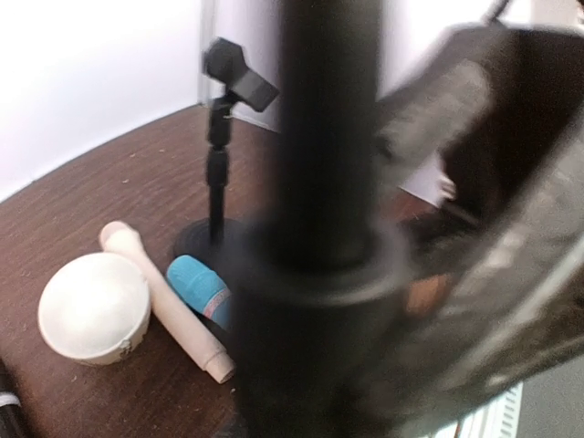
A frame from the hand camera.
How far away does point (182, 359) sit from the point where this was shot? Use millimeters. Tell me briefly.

Looking through the camera, point (182, 359) is about 275 millimeters away.

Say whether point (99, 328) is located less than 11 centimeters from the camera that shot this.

no

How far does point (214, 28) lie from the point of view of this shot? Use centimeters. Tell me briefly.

The camera sees point (214, 28) at a depth of 64 centimeters.

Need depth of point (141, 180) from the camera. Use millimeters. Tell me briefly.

In camera coordinates, point (141, 180) has a depth of 467 millimeters.

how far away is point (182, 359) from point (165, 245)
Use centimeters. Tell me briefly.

Measured in 3D, the distance from point (165, 245) to point (182, 359) is 16 centimeters.

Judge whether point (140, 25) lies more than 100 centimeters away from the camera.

no

